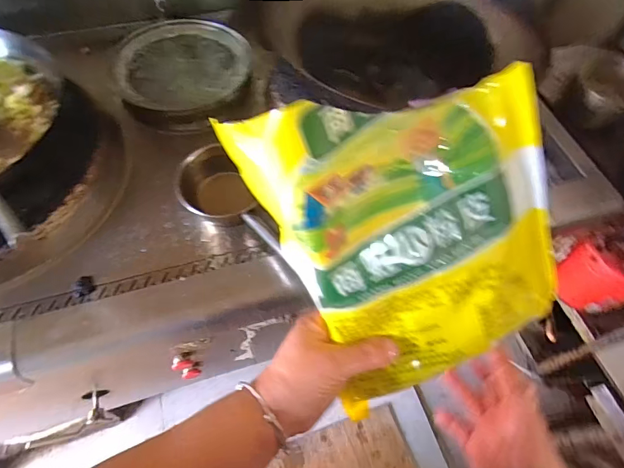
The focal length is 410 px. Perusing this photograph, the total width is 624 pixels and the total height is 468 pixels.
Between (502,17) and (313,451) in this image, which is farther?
(313,451)

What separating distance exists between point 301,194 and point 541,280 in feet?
0.710

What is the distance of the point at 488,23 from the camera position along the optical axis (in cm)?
86.3

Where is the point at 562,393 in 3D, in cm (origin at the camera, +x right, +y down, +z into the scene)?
(79.3, 50.5, 130.0)

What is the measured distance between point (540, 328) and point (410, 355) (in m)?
1.162

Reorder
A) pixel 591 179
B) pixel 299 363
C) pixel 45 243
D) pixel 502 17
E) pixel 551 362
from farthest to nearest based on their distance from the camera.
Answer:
pixel 551 362 > pixel 502 17 > pixel 591 179 > pixel 45 243 > pixel 299 363

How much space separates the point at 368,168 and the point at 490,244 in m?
0.110

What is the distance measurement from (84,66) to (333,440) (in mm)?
1203

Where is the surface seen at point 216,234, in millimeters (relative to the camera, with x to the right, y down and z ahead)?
(-173, 1, 744)

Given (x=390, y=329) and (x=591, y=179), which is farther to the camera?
(x=591, y=179)

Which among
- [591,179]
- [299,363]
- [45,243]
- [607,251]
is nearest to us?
[299,363]

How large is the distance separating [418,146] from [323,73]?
63.9cm

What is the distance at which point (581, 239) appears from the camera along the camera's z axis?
99.5 centimetres

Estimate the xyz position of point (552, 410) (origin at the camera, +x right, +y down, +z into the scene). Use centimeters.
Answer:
(78.0, 57.1, 132.9)

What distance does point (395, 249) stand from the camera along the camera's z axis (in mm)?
284

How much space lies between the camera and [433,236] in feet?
0.939

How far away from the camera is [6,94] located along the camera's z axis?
2.374 feet

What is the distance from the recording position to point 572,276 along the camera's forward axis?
1.059m

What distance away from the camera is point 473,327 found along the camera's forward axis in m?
0.318

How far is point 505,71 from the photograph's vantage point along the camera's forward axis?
0.263m

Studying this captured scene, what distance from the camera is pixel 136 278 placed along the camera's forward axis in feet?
2.338

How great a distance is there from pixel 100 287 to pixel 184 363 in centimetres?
19.9
